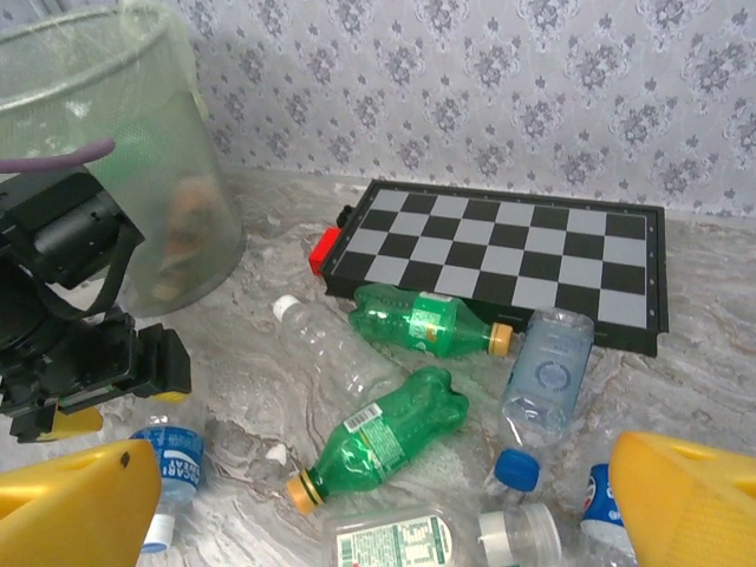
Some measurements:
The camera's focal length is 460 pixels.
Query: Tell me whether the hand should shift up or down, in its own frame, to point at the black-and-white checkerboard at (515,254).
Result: down
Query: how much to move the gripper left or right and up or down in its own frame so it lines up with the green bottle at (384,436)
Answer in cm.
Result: right 0.4, then down 19.2
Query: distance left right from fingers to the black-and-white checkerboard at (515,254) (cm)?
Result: right 14.8
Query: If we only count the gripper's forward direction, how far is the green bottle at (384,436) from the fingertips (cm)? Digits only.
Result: 20.8
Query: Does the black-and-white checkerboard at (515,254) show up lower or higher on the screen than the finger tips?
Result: higher
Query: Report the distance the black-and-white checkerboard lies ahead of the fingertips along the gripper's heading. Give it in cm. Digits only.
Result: 39.6
